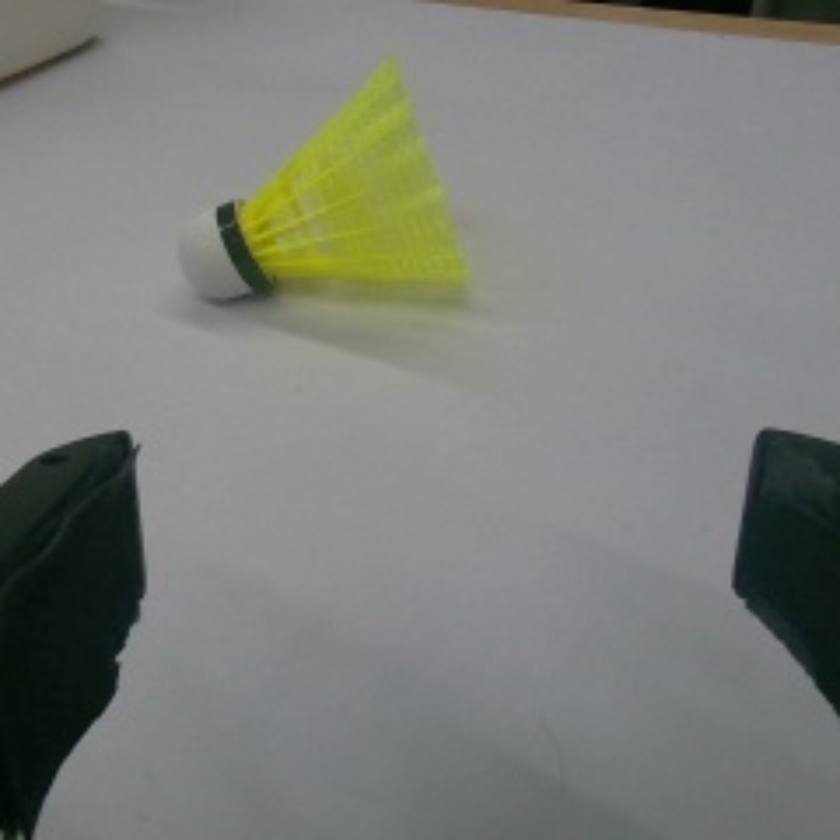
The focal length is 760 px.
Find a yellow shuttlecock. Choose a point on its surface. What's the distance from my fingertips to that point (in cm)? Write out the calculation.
Where the fingertips would meet: pixel (433, 464), depth: about 11.2 cm
Yellow shuttlecock: pixel (344, 218), depth: about 20.7 cm
Forward = object depth - fingertip depth = 20.7 - 11.2 = 9.5 cm
Right of the fingertips: about -1.7 cm
Down from the fingertips: about -6.1 cm
Total distance = sqrt(forward^2 + right^2 + down^2) = sqrt(9.5^2 + (-1.7)^2 + (-6.1)^2) = 11.4 cm
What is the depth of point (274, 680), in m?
0.140
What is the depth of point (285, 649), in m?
0.145
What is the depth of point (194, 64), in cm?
39.1
